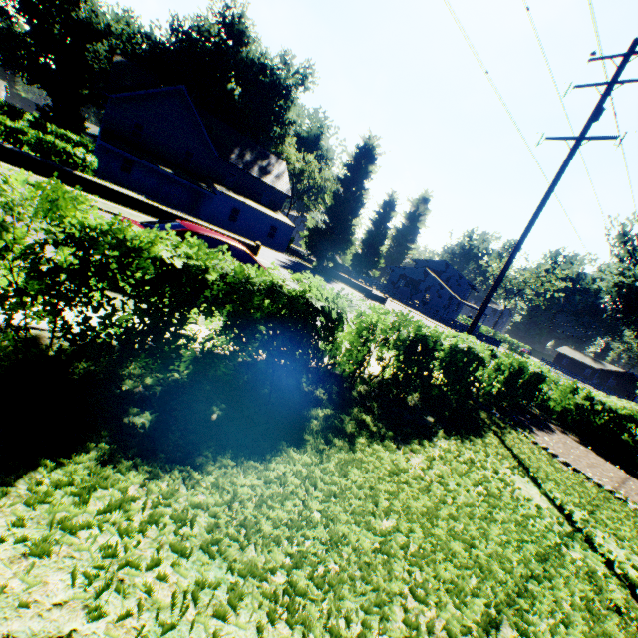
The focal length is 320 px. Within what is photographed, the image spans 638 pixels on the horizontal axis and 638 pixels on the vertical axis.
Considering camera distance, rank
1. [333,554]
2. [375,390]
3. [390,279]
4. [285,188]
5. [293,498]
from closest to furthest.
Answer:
[333,554]
[293,498]
[375,390]
[285,188]
[390,279]

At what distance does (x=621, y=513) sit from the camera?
22.2ft

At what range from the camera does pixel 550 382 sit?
13.5 metres

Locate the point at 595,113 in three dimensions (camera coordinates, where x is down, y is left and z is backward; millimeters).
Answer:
(-6509, -8746, -10086)

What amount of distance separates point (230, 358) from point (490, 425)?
759 cm

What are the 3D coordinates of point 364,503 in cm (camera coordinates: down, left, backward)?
(207, -51, -356)

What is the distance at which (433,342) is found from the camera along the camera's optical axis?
7125 millimetres

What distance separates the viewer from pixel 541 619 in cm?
318

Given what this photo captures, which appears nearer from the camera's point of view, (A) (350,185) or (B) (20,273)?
(B) (20,273)

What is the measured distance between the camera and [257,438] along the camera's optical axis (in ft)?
12.7

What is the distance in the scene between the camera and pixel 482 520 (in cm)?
433

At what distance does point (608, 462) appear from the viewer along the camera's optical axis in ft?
35.8

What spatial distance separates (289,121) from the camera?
4778 centimetres

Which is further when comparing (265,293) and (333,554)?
(265,293)

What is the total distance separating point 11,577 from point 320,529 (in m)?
2.17

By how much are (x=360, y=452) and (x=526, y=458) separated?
205 inches

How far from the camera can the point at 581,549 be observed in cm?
479

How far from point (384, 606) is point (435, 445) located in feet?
12.0

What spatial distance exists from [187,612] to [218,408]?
2214 mm

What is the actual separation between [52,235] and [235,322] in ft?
6.80

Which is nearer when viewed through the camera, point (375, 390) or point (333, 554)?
point (333, 554)

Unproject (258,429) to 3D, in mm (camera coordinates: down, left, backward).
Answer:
(1381, 756, -4000)

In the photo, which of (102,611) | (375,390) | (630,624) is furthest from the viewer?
(375,390)
